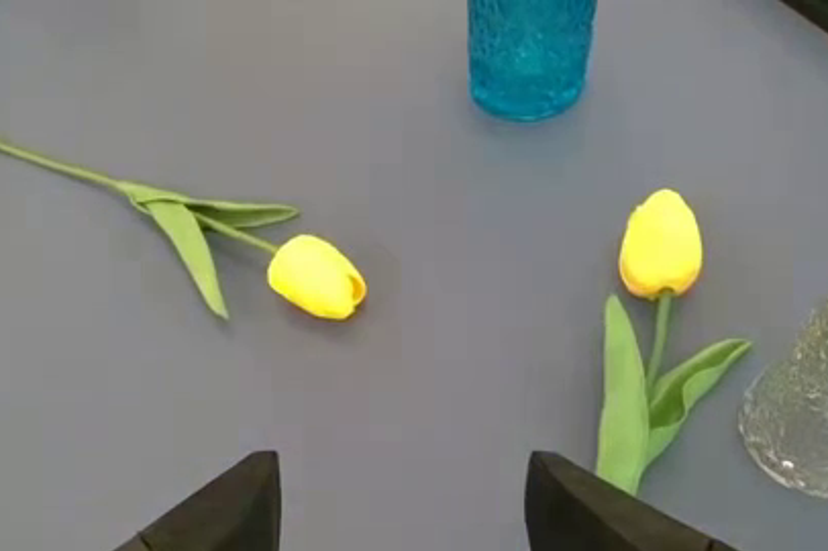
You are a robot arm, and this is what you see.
Question: Would a person facing the camera see the leaf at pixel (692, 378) to the left of the blue vase?
Answer: Yes.

Question: From the camera's view, does the leaf add to the count of things on the gripper's left side?
Answer: No.

